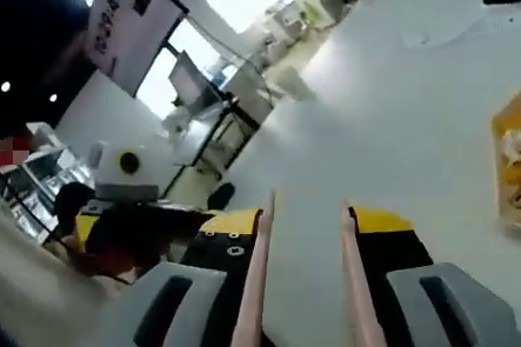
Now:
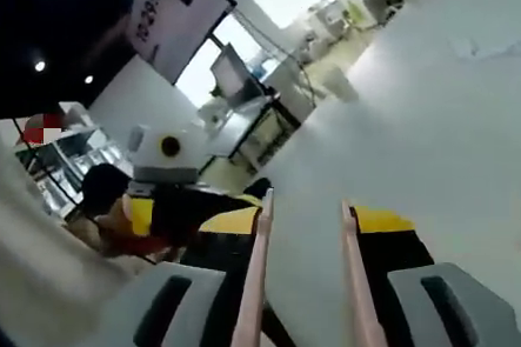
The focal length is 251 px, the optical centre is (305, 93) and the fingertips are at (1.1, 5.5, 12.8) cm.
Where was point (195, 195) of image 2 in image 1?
[158, 212]
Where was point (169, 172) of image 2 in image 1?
[131, 189]
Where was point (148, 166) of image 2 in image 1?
[109, 183]
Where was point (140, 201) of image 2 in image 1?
[89, 219]
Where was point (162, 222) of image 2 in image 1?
[123, 242]
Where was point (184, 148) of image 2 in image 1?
[143, 164]
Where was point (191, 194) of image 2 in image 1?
[154, 211]
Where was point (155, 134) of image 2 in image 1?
[114, 150]
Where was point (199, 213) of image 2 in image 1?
[166, 230]
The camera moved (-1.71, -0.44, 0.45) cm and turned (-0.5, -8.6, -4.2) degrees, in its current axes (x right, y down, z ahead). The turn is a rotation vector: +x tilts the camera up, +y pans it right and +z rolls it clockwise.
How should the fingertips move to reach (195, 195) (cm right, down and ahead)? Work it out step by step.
Match in image 1: (158, 212)
Lens distortion: too large to triangulate
Depth by eye ≈ 23.4 cm
Right of the camera ≈ -11.8 cm
Down from the camera ≈ 11.0 cm
From the fingertips = (right, down, depth) − fingertips = (-11.8, 11.0, 23.4) − (1.1, 5.5, 12.8) = (-12.9, 5.5, 10.6) cm
If I closed now, would that point be between the fingertips? no
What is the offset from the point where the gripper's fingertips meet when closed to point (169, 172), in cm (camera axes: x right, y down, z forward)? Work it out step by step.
Match in image 1: (131, 189)
Lens distortion: too large to triangulate
Depth by eye ≈ 23.8 cm
Right of the camera ≈ -15.0 cm
Down from the camera ≈ 8.8 cm
From the fingertips = (right, down, depth) − fingertips = (-15.0, 8.8, 23.8) − (1.1, 5.5, 12.8) = (-16.1, 3.3, 11.0) cm
If I closed now, would that point be between the fingertips? no
